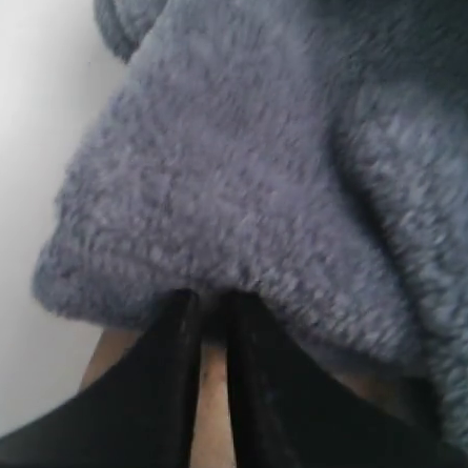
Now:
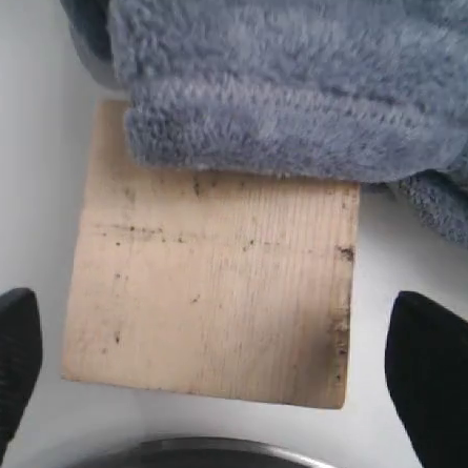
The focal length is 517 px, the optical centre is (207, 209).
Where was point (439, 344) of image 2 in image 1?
on the gripper
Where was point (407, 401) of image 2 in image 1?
on the gripper
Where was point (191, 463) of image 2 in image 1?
out of view
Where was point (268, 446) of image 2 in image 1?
out of view
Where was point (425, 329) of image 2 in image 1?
on the gripper
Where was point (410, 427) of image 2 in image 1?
on the gripper
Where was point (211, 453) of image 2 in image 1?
out of view
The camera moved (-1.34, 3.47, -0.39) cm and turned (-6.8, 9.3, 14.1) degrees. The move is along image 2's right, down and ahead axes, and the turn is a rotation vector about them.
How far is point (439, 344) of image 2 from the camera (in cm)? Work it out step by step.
Match in image 1: it moves with the camera, so can't triangulate
Depth by eye: about 9.3 cm
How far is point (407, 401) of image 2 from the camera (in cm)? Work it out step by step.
Match in image 1: it moves with the camera, so can't triangulate
Depth by eye: about 9.5 cm
